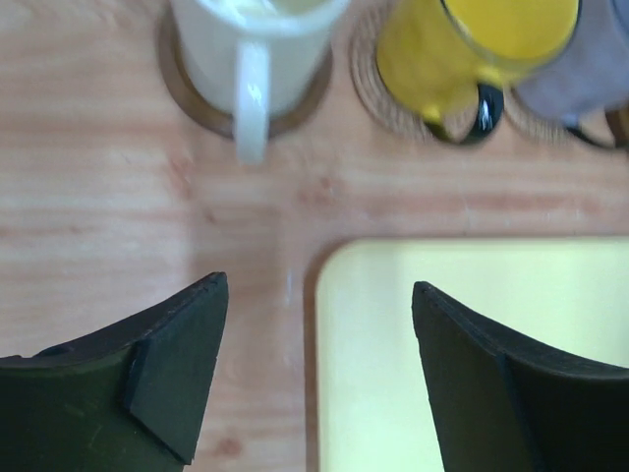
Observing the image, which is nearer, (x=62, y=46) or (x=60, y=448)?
(x=60, y=448)

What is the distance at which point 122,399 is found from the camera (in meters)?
0.072

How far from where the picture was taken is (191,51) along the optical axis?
0.194 m

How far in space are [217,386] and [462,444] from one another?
173 mm

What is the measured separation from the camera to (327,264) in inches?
10.00

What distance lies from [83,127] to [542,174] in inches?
12.80

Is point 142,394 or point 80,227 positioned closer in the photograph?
point 142,394

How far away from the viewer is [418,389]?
262mm

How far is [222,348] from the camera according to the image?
0.235m

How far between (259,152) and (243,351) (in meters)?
0.125

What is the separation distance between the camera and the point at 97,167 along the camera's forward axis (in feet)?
0.733

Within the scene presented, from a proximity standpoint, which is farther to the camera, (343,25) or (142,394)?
(343,25)

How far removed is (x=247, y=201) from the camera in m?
0.244

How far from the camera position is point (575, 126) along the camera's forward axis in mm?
278

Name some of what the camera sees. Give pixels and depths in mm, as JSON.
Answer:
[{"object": "yellow cup", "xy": [473, 38], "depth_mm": 182}, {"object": "tan woven coaster", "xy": [377, 93], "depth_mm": 266}, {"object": "dark brown coaster", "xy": [182, 87], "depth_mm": 234}, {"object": "cream cup", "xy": [251, 38], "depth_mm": 153}]

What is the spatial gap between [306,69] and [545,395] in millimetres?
182

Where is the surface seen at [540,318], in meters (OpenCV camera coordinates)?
(0.168, 0.060, 0.291)

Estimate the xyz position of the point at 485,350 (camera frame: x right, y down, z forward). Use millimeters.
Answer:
(36, 24, 83)
